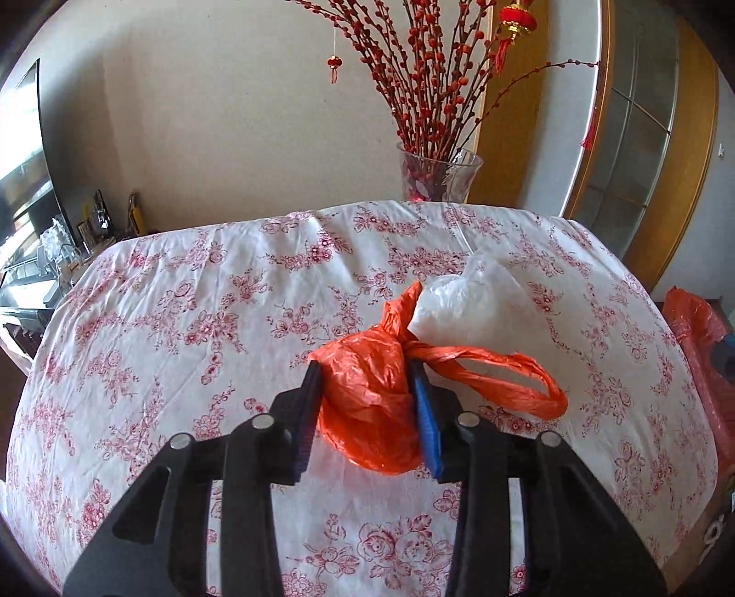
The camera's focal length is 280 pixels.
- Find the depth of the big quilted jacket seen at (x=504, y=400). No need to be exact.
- not in the image
- what depth is the orange bag seen at (x=367, y=404) at
No need to be exact.
- 0.10 m
- Give me the range from the camera to point (x=384, y=78). No need to be exact.
- 0.27 m
